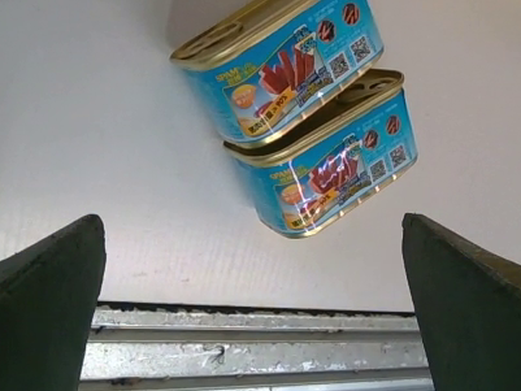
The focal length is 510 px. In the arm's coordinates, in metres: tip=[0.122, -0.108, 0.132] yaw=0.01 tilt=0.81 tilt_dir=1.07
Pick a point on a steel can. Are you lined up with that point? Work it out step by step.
Steel can: pixel (283, 55)
Spot straight below the gripper: (142, 162)
Offset right in the picture ≈ 0.055 m
Offset up in the picture ≈ 0.052 m
Picture right, in the arm's axes = (cos(yaw), sin(yaw)) = (cos(0.01), sin(0.01)) = (1.000, 0.010)
Picture up, in the arm's axes = (-sin(yaw), cos(yaw)) = (-0.010, 1.000)
Move = offset right * picture right + offset up * picture up = 0.055 * (1.000, 0.010) + 0.052 * (-0.010, 1.000) = (0.054, 0.053) m
New position = tip + move = (0.122, -0.108) + (0.054, 0.053) = (0.176, -0.055) m
Distance to move = sqrt(0.054^2 + 0.053^2) = 0.076 m
Lined up (within 0.02 m)? 0.076 >= 0.02, so no
